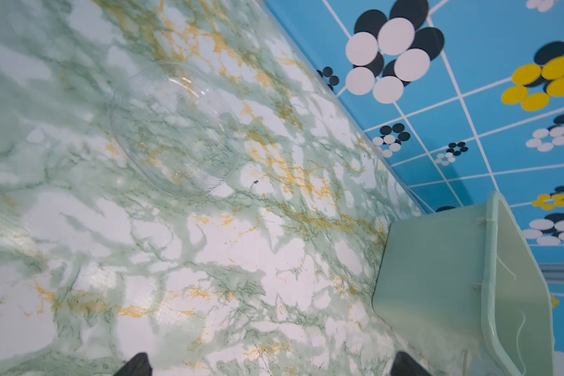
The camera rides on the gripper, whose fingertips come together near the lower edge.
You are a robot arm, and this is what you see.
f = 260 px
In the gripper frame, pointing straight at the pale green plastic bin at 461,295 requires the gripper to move down.
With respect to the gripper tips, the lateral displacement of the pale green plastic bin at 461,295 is 293 millimeters right.
